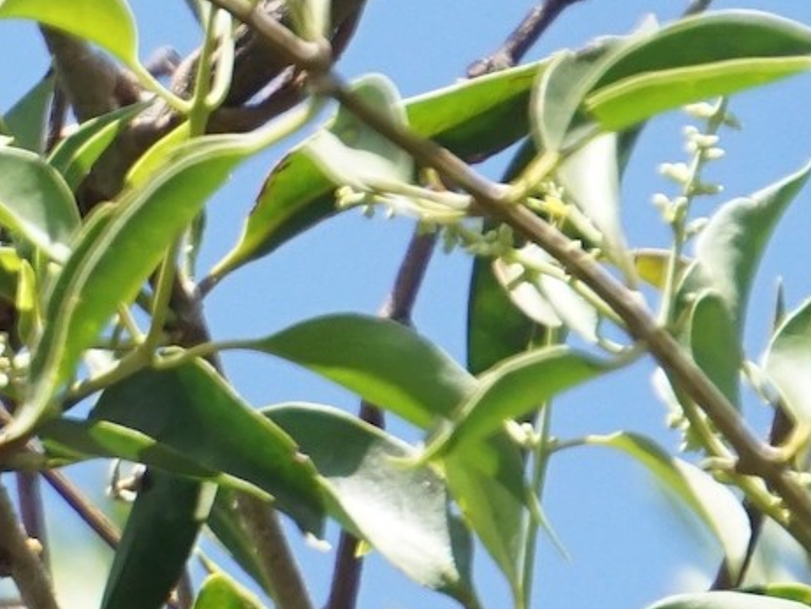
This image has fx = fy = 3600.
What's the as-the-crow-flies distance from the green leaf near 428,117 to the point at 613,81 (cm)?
3.5 centimeters.
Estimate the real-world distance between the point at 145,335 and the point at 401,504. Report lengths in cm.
4.9 centimeters.
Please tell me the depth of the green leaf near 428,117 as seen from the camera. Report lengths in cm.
57.3 centimeters.
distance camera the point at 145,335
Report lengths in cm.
56.0 centimeters.
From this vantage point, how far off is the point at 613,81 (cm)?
54.8 centimeters.
